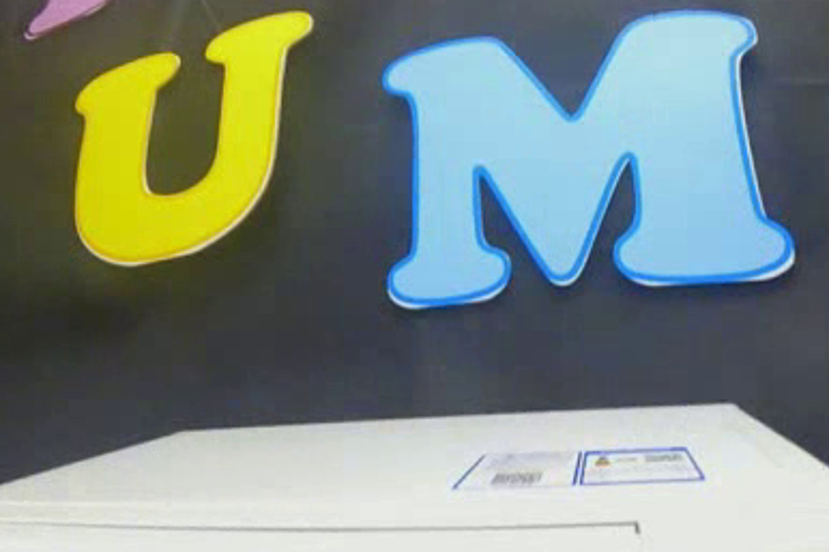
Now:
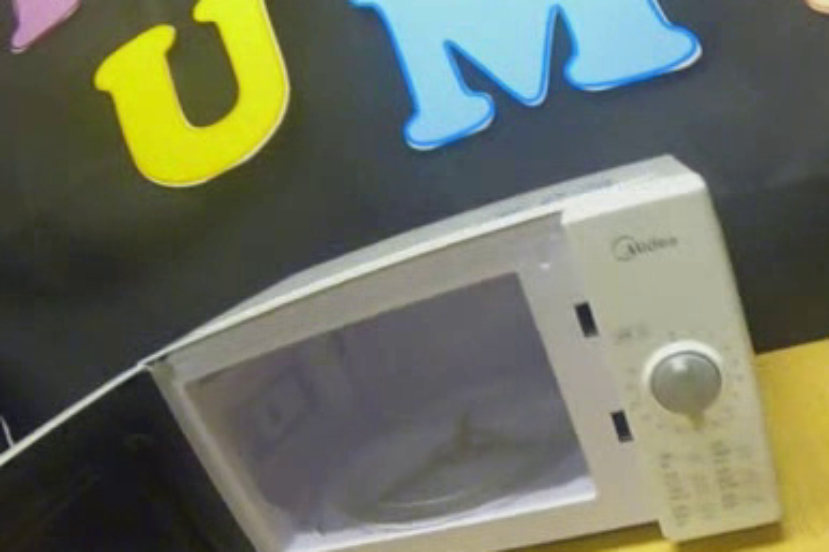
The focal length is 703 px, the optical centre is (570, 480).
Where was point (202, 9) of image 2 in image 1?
[219, 46]
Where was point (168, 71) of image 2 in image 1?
[152, 112]
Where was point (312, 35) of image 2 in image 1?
[324, 114]
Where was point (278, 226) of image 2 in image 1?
[196, 349]
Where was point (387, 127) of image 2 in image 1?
[369, 264]
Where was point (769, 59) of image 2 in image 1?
out of view
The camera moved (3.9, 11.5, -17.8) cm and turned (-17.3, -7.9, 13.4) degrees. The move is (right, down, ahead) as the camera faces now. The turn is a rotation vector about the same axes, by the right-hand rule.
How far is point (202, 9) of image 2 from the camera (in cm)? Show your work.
Match in image 1: (219, 46)
Lens distortion: too large to triangulate
Depth ≈ 61.9 cm
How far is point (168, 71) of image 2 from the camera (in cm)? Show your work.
Match in image 1: (152, 112)
Lens distortion: too large to triangulate
Depth ≈ 66.3 cm
